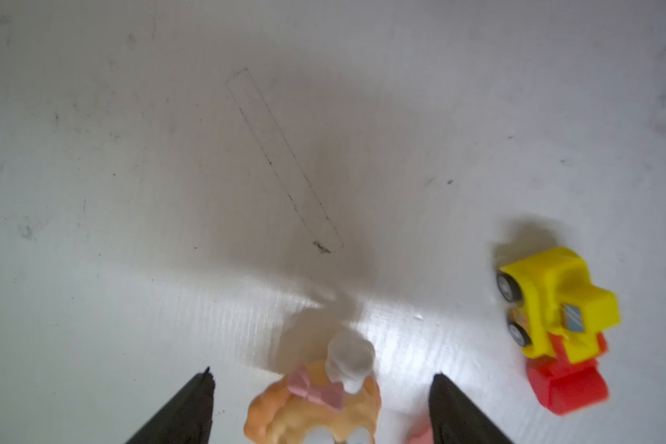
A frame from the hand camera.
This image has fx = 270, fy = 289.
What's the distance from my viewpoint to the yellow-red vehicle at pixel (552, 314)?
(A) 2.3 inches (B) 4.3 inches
B
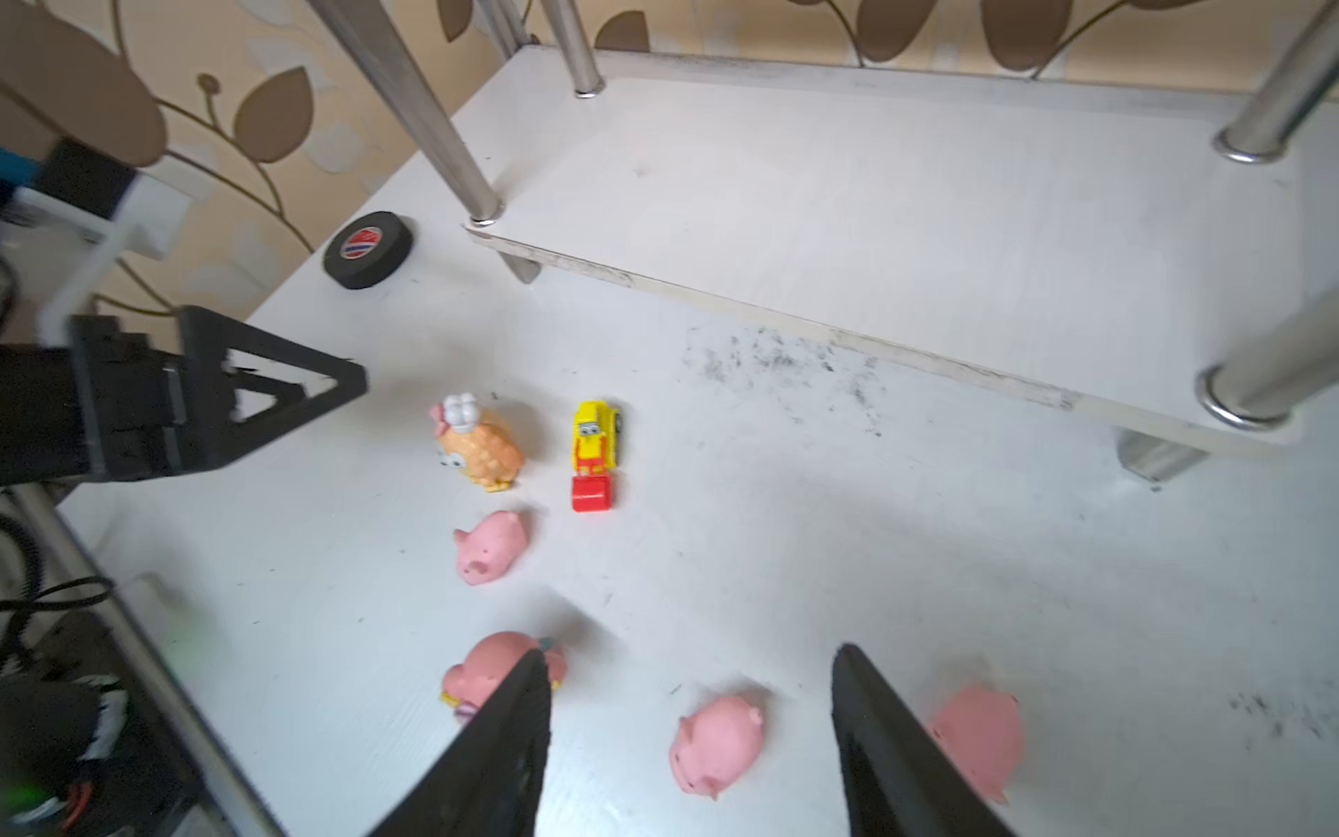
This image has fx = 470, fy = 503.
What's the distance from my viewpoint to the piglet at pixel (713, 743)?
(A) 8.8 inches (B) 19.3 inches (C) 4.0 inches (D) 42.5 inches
A
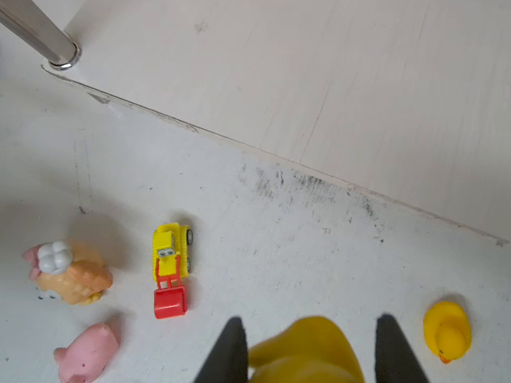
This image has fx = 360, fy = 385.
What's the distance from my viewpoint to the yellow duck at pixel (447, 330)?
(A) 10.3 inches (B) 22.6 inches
A
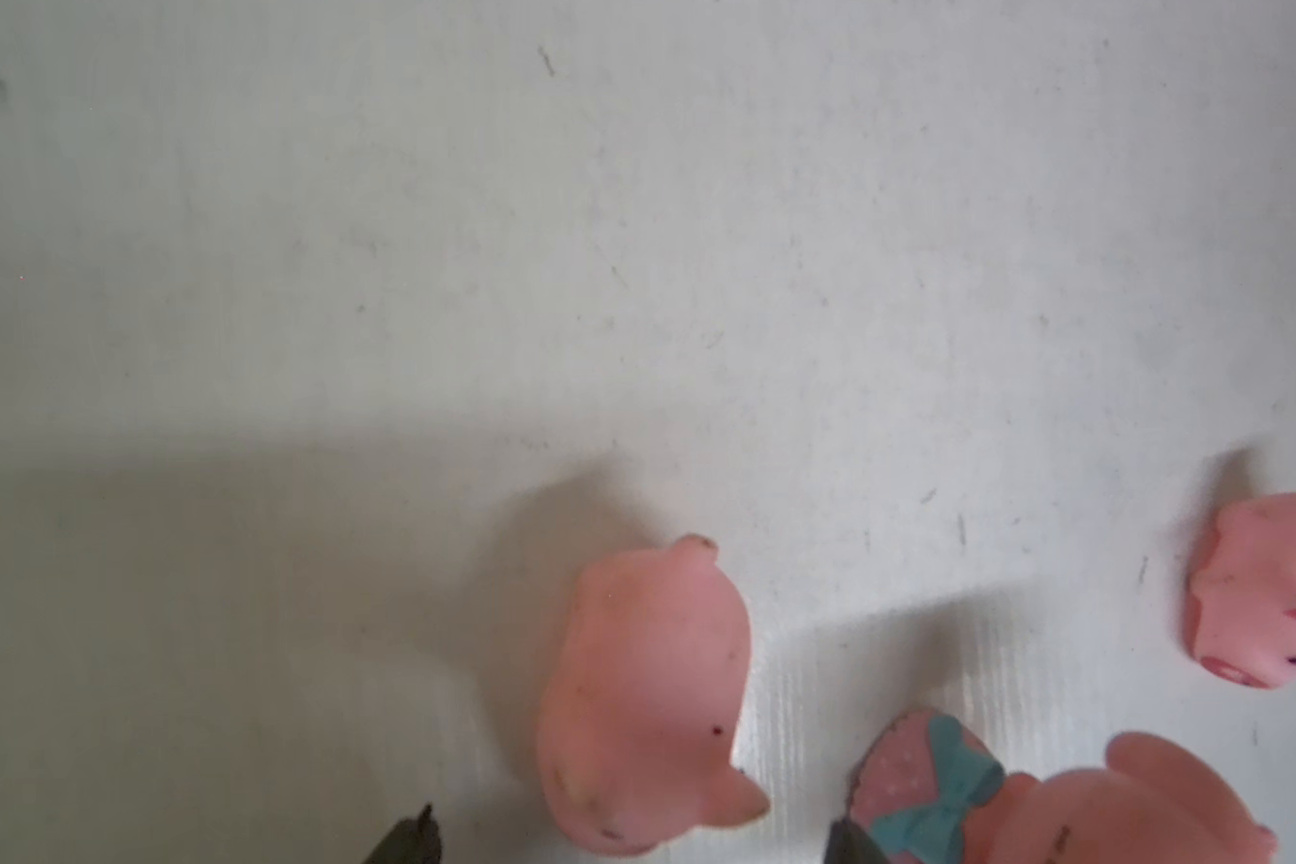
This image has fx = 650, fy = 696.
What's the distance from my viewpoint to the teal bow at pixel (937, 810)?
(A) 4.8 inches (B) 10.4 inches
A
